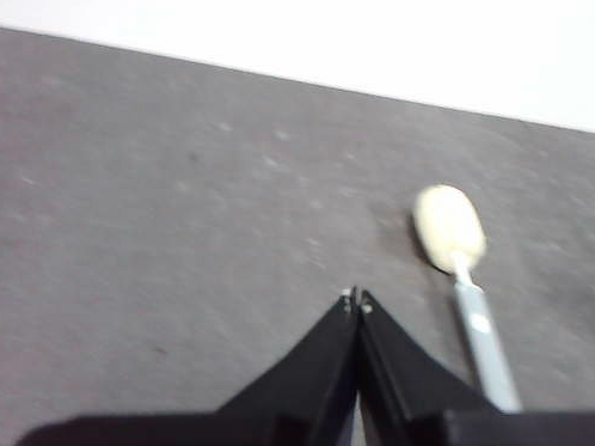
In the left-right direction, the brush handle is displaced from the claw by 0.089 m right.
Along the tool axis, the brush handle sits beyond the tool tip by 0.235 m.
